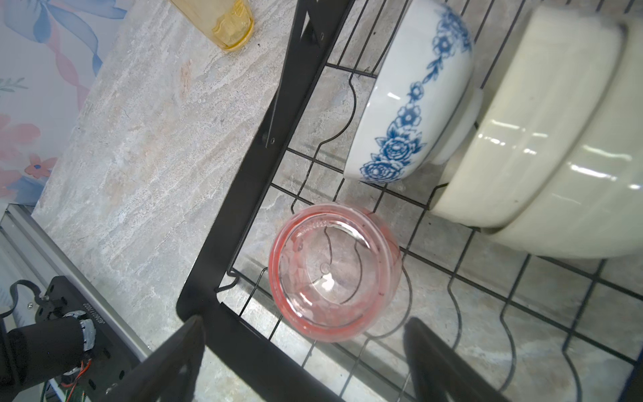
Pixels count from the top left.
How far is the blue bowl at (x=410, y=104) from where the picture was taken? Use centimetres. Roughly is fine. Somewhere near 11 cm.
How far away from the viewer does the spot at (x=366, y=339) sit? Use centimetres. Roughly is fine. Close to 20 cm.
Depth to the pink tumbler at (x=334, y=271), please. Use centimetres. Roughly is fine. I'd say 11 cm.
